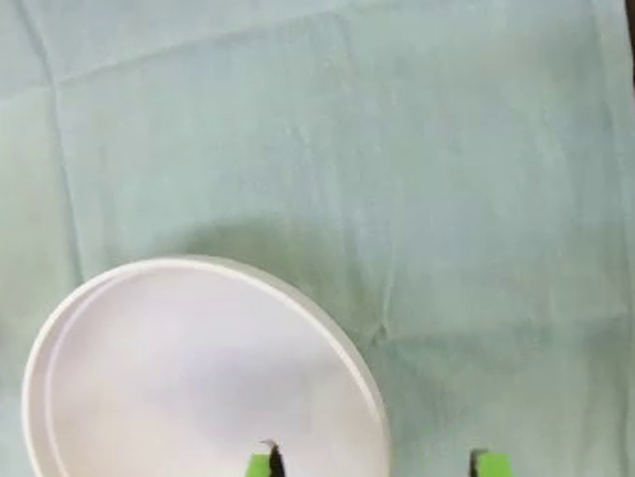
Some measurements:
### Distance between the point at (439, 442) and the point at (487, 368) please
In cm, please.
3.1 cm.

### What is the true 3D distance from the point at (326, 295) to the point at (421, 247) (cm)?
3.4 cm.

### How much is the distance from the point at (270, 381) to the point at (492, 53) (cm)?
11.9 cm.

### the point at (492, 53) further than 30 cm from cam
Yes or no?
No.

